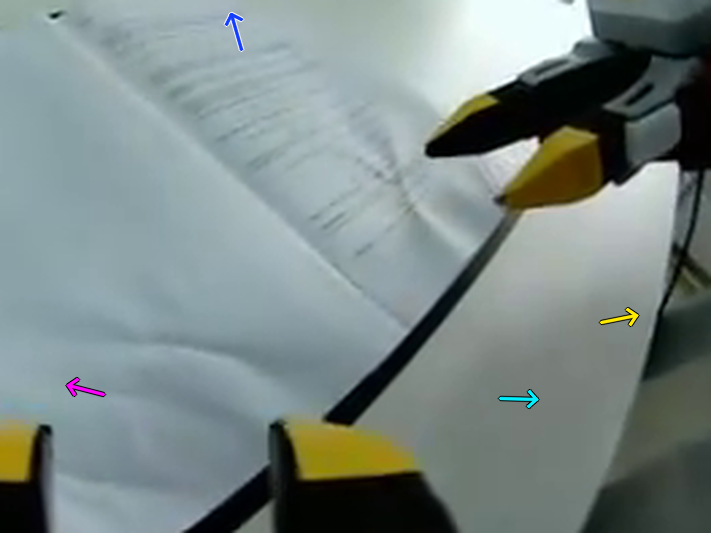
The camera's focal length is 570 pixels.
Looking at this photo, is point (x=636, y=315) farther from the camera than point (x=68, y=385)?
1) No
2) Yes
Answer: 2
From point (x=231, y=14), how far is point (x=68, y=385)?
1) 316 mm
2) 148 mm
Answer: 1
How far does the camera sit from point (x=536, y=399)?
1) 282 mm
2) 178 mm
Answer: 1
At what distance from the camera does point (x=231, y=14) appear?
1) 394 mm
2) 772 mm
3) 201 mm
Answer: 1
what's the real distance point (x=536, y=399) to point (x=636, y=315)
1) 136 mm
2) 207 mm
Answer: 1
